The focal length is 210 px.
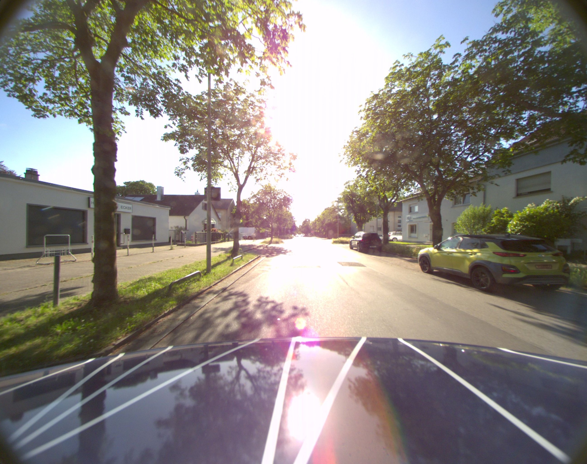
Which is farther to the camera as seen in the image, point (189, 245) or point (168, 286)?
point (189, 245)

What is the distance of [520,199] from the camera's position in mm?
14958

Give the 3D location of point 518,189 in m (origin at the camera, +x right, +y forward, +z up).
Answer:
(16.57, 15.29, 3.31)

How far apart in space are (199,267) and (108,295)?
4946 mm

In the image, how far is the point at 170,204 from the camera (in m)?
24.8

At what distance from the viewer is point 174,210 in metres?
23.3

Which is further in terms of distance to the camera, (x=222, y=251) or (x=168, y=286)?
(x=222, y=251)

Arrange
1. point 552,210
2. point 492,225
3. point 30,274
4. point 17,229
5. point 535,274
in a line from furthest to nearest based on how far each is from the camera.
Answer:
point 492,225, point 552,210, point 17,229, point 30,274, point 535,274

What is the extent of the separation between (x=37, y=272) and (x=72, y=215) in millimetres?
5244

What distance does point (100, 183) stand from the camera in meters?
3.61

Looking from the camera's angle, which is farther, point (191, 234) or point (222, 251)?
point (191, 234)

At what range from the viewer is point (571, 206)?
38.9ft

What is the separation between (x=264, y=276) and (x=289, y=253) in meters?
8.22

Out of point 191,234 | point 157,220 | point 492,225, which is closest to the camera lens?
point 492,225

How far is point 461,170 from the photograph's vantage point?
1329 cm

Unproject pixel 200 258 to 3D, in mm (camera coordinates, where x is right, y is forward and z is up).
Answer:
(-5395, 11855, -1384)

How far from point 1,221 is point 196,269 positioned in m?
8.10

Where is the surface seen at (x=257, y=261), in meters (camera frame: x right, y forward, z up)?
(-2.11, 11.63, -1.55)

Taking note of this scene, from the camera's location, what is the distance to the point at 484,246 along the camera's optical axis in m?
5.85

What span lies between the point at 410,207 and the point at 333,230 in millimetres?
26936

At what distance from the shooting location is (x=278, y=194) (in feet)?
86.8

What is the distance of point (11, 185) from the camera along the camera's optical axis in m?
8.56

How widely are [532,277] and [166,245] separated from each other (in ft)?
73.0
